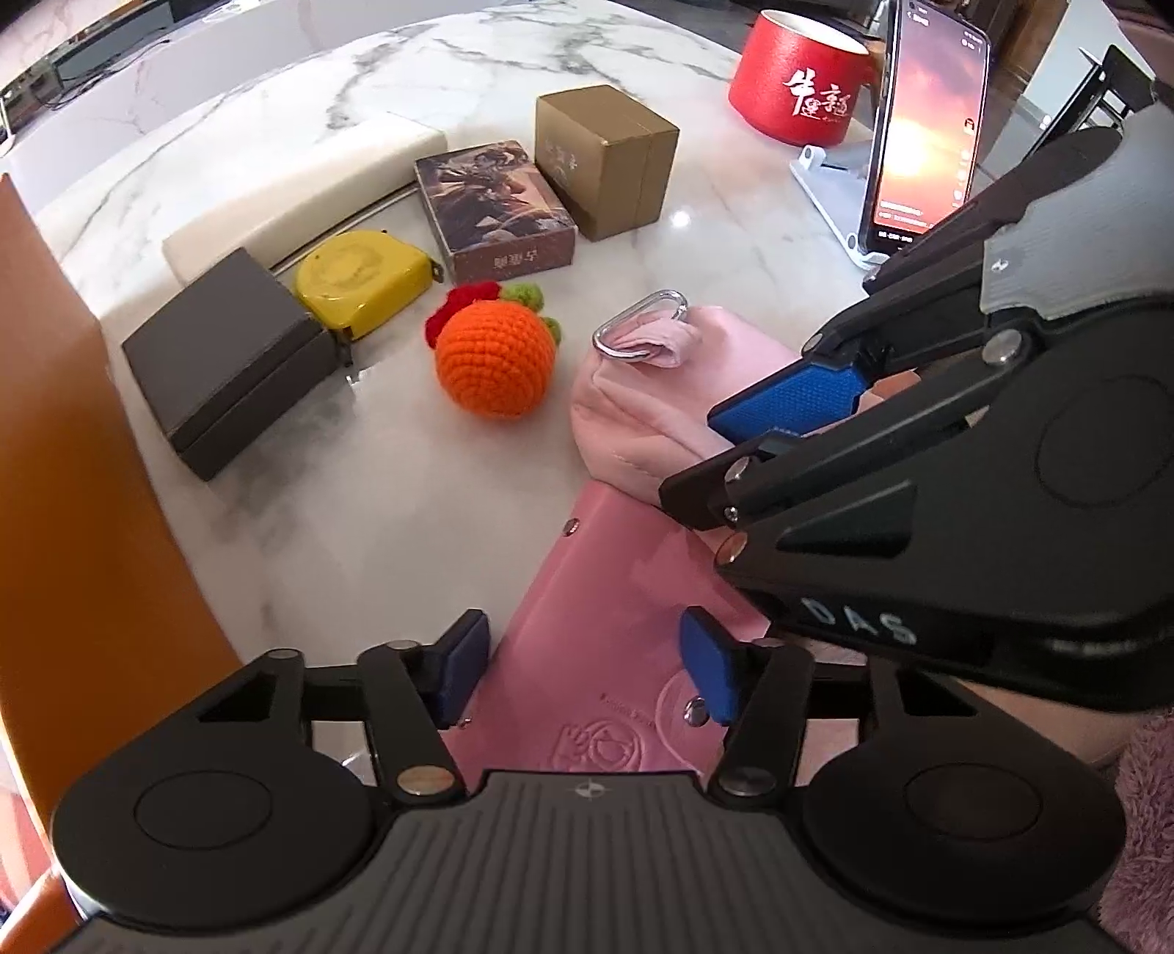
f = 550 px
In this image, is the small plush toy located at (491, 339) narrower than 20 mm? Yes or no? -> no
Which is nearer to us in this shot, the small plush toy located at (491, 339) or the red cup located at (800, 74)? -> the small plush toy
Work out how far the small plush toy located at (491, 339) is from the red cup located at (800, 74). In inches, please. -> 11.8 in
